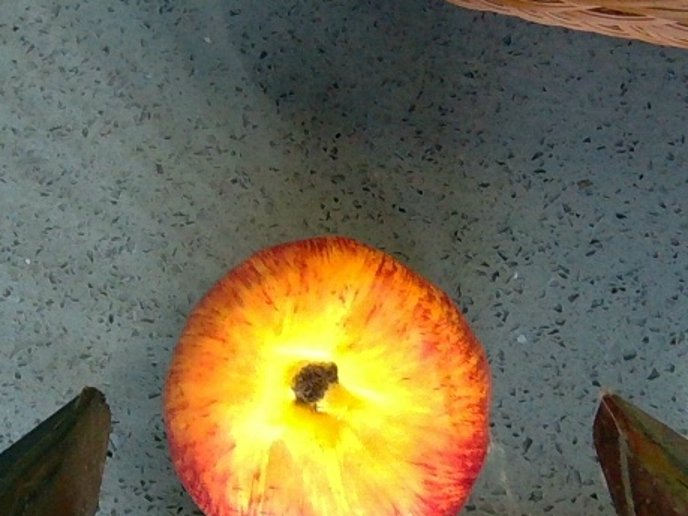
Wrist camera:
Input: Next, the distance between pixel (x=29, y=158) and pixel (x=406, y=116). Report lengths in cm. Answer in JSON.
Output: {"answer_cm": 12.3}
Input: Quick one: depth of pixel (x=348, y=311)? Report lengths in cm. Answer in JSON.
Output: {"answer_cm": 11.1}
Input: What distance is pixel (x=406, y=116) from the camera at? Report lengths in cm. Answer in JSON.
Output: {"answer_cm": 18.8}
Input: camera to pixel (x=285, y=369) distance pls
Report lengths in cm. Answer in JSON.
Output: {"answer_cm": 10.9}
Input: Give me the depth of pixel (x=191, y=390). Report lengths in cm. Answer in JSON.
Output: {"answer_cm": 10.8}
